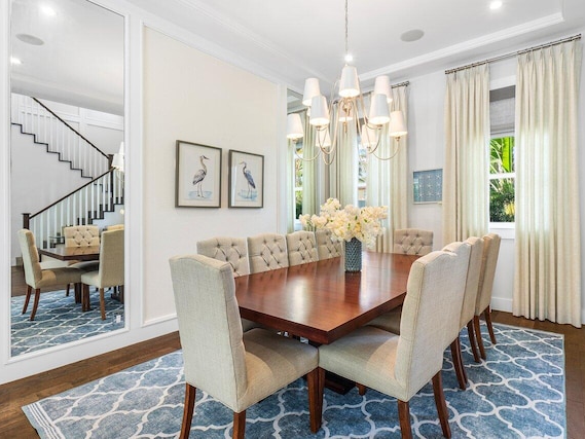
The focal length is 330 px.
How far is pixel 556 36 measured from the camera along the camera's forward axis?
11.2ft

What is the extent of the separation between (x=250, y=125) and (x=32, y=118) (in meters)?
2.20

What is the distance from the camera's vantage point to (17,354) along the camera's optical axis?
245cm

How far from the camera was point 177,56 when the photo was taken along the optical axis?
341 centimetres

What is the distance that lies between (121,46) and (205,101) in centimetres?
91

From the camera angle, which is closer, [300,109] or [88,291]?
[88,291]

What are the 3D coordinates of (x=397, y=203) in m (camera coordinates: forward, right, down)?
(4.55, 1.45, -0.23)

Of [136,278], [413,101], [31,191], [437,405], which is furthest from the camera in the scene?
[413,101]

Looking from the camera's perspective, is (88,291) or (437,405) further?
(88,291)

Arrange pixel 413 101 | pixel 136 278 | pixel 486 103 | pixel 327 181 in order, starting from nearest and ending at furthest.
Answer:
pixel 136 278
pixel 486 103
pixel 413 101
pixel 327 181

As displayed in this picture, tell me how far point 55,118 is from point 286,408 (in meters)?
2.68

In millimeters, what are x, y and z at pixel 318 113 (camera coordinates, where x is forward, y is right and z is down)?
(2524, 198, -805)

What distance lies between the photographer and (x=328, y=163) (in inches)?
211

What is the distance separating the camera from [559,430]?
172cm

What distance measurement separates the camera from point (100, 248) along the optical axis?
2.91 m

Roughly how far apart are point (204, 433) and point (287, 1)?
339cm

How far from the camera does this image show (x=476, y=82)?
3909 millimetres

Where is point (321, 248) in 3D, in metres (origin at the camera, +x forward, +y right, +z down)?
(3.40, 0.30, 0.29)

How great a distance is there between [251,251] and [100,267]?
4.48 feet

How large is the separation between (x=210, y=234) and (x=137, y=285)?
93 centimetres

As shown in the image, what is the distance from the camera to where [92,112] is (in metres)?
2.84

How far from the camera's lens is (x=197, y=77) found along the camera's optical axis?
360 centimetres
